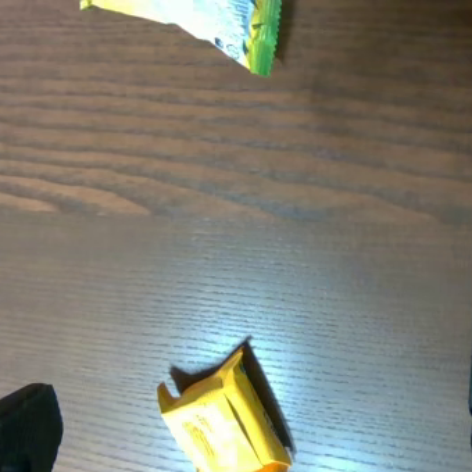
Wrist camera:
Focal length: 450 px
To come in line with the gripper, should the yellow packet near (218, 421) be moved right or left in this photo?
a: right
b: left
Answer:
a
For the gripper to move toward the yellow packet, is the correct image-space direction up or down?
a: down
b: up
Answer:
a
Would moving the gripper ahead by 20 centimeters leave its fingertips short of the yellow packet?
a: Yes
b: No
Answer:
b
